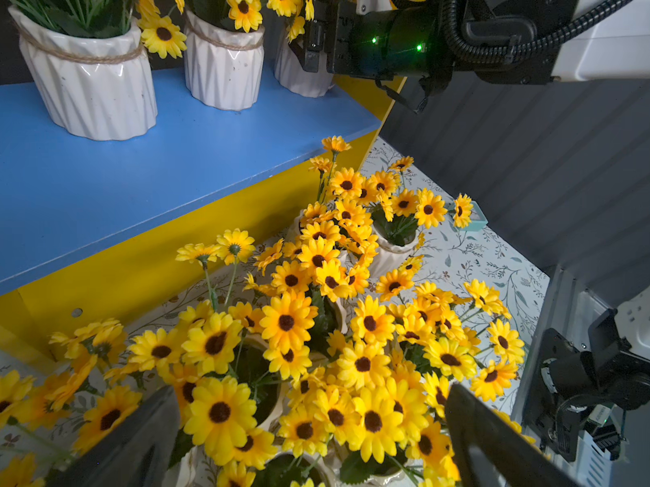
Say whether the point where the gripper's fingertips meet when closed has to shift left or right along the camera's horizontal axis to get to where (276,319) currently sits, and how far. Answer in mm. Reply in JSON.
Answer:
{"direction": "left", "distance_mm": 31}

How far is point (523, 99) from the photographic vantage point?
57.4cm

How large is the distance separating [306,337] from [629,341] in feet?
1.376

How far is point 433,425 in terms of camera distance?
8.41 inches

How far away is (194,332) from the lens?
17.3 cm

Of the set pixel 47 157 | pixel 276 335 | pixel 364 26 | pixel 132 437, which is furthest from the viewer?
pixel 364 26

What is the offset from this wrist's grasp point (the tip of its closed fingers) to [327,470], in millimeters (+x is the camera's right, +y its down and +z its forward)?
(6, 120, 124)

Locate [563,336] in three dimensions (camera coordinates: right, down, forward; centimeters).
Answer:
(43.6, 15.9, 52.6)

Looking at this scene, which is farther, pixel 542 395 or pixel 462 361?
pixel 542 395

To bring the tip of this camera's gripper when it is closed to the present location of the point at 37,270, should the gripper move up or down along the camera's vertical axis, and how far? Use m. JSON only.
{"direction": "up", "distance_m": 0.033}

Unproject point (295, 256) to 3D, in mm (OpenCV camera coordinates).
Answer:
(-30, 12, 268)

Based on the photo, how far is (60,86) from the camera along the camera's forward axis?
0.206m

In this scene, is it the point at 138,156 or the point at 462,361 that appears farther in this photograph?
the point at 138,156

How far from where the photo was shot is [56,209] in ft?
0.639

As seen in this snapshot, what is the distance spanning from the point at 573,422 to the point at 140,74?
673 mm

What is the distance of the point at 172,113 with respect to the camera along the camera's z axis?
11.68 inches

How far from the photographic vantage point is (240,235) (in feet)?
0.866

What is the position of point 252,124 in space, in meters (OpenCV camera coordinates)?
(-0.091, -0.138, 0.333)

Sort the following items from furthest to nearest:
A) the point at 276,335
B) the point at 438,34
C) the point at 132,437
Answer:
the point at 438,34
the point at 276,335
the point at 132,437

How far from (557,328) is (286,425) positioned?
57.4 cm

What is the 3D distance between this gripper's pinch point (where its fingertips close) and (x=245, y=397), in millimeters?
75

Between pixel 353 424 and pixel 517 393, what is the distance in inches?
14.66

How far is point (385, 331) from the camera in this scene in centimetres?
20.6

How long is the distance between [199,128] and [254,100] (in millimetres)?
90

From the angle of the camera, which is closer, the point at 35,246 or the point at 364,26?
the point at 35,246

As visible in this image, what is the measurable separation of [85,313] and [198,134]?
8.01 inches

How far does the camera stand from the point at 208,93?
1.019 ft
